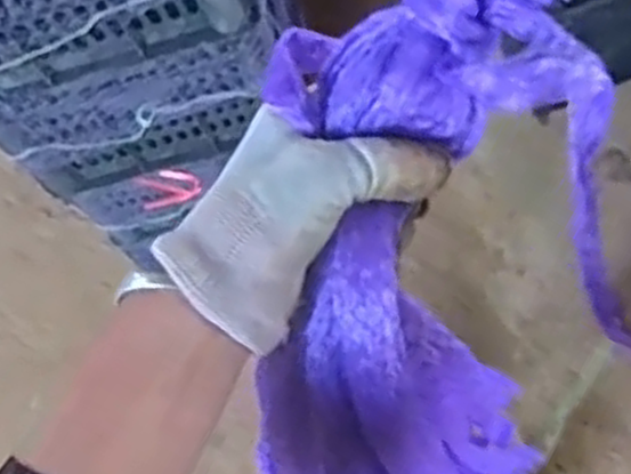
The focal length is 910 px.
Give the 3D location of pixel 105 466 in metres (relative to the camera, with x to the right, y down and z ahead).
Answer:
(-0.076, 0.086, 0.360)

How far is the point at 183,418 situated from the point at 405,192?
0.410 feet

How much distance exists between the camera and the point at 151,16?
0.838 meters

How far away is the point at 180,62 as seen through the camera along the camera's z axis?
89.5 cm

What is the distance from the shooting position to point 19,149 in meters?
0.968

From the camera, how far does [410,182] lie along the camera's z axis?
360 millimetres

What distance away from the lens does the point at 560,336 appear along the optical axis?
1.370m

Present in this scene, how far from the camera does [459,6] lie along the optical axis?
1.093ft

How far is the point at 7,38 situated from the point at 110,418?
52.6cm

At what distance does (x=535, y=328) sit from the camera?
139.5 centimetres

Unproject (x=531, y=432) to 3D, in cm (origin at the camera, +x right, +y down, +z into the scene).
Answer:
(33.1, 29.9, 137.4)

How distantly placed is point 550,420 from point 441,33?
3.653ft

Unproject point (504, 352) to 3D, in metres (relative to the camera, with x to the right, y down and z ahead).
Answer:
(0.300, 0.182, 1.418)

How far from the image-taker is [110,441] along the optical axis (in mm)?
359

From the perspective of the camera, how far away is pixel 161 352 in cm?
35.8

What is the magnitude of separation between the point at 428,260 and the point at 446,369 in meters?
1.085

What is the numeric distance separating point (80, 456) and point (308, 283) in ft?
0.349
